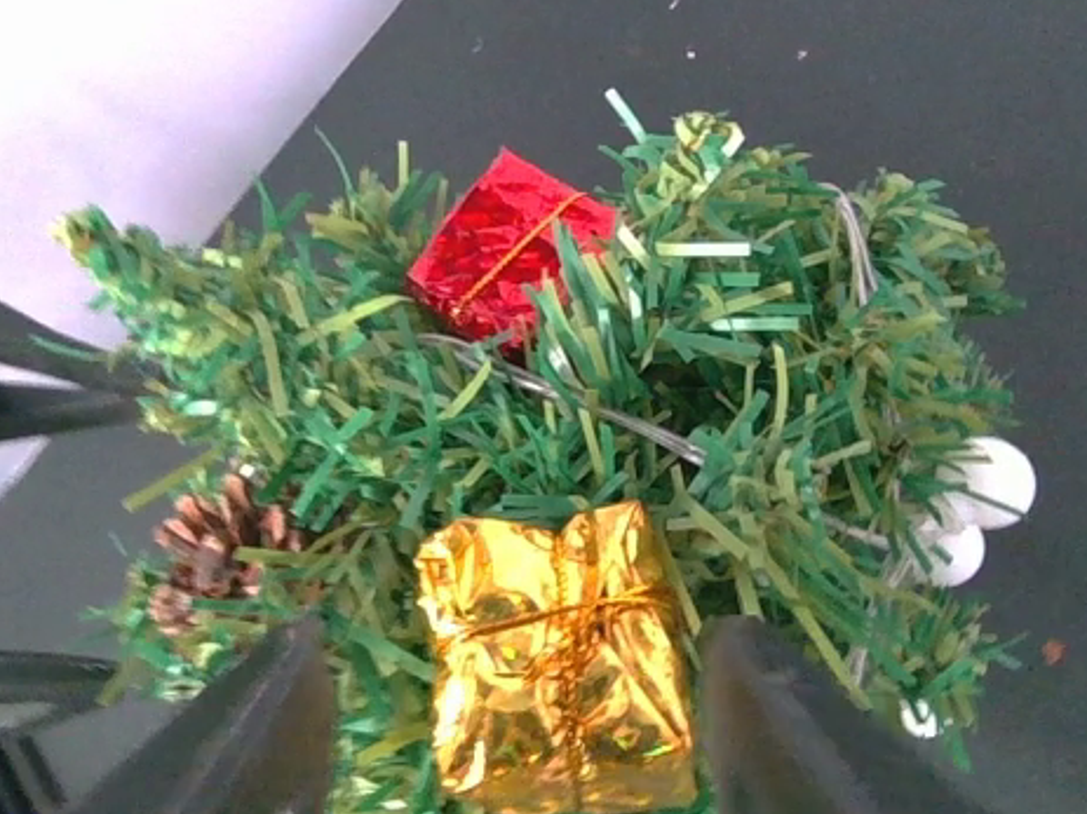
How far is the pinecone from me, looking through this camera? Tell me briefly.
About 16.0 centimetres.
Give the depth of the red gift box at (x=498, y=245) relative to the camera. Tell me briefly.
The camera is 16.9 centimetres from the red gift box at (x=498, y=245).
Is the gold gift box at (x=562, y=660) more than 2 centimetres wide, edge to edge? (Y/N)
Y
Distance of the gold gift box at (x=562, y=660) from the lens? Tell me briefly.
I'd say 11.4 centimetres.
